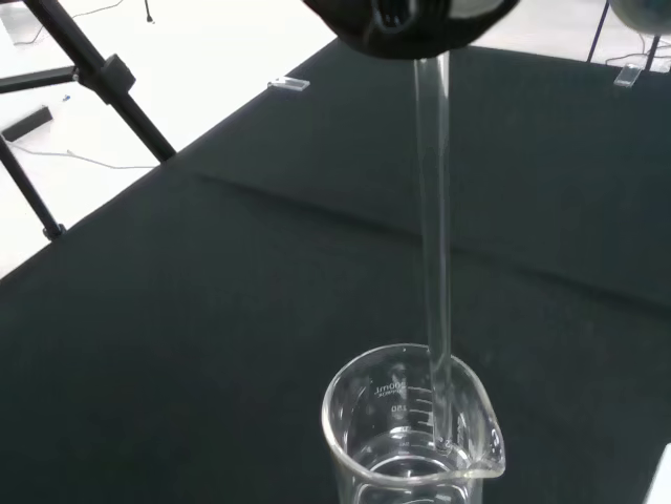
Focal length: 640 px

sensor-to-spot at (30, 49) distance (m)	2.79
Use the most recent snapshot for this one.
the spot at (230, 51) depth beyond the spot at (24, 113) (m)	0.45
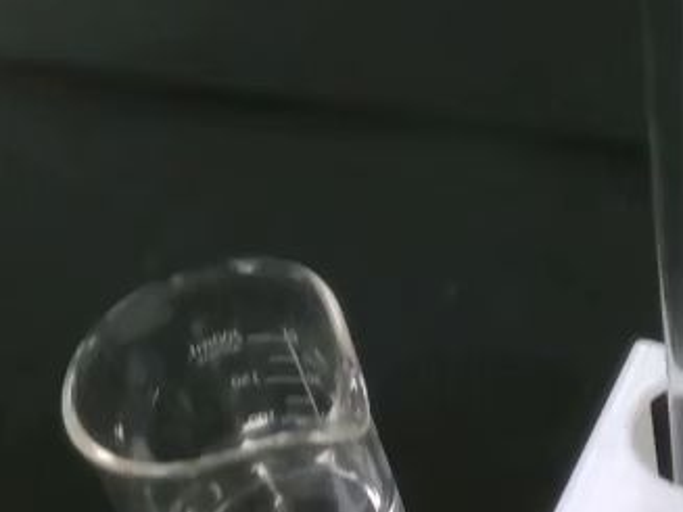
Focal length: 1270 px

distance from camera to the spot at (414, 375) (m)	0.42
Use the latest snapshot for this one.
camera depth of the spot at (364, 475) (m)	0.33
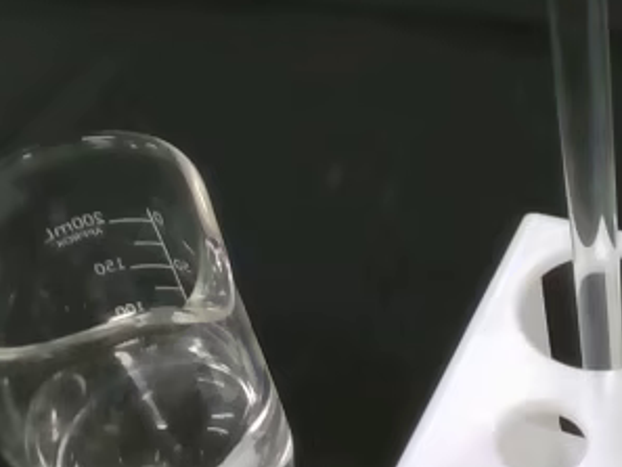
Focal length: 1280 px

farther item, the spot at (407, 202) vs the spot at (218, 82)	spot at (218, 82)
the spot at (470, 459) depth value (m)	0.23
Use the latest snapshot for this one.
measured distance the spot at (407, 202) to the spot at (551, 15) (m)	0.09
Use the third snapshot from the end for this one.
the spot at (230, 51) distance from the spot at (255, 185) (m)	2.25
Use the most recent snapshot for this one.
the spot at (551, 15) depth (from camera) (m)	0.44
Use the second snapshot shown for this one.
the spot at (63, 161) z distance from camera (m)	0.55
